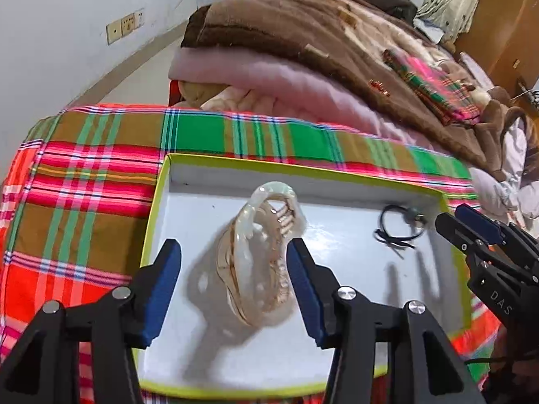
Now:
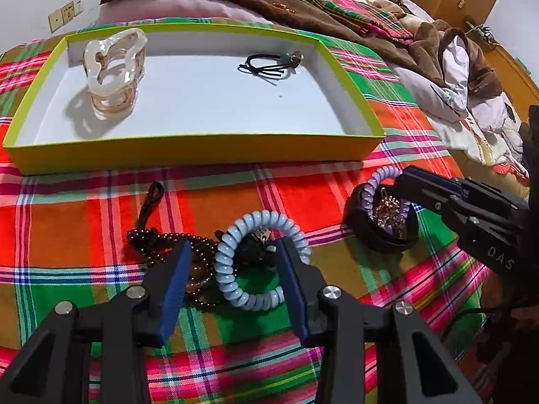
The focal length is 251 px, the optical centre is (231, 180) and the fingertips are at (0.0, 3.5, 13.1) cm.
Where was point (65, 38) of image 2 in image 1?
[169, 156]
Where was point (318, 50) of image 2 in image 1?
[438, 202]
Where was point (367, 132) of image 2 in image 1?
[460, 325]
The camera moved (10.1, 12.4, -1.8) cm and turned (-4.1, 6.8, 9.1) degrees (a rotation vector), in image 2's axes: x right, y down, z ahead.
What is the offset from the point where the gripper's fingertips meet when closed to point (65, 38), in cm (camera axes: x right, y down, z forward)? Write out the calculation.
Match in image 1: (169, 156)
Lens distortion: too large to triangulate
Depth ≈ 18.1 cm
Right of the camera ≈ -16.8 cm
Down from the camera ≈ -14.3 cm
Offset = (right, down, depth) − fingertips = (-16.8, -14.3, 18.1) − (0.0, 3.5, 13.1) = (-16.8, -17.8, 5.0) cm
Between the fingers? no
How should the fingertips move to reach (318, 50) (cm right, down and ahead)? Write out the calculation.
Match in image 1: (438, 202)
Lens distortion: too large to triangulate
Depth ≈ 24.2 cm
Right of the camera ≈ 9.7 cm
Down from the camera ≈ -14.5 cm
Offset = (right, down, depth) − fingertips = (9.7, -14.5, 24.2) − (0.0, 3.5, 13.1) = (9.7, -18.0, 11.1) cm
Between the fingers? no
